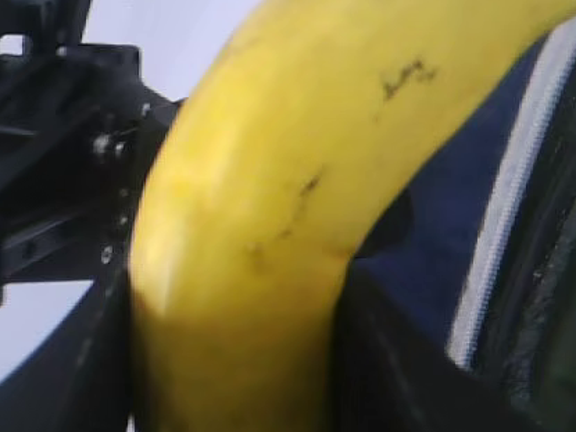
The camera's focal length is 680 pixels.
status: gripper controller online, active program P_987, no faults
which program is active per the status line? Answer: P_987
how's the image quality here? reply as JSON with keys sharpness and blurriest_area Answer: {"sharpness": "soft", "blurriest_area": "bottom"}
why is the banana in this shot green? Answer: It isn't green, the banana is yellow with a few brown marks.
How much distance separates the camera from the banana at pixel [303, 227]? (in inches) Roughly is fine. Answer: 4
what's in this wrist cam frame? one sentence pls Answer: A close-up of a yellow banana with brown marks fills much of the view, with black mechanical parts on the left and dark material with a pale strip on the right.
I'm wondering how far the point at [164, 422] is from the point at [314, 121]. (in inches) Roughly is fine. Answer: 2
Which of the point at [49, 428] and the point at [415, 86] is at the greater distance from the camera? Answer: point at [415, 86]
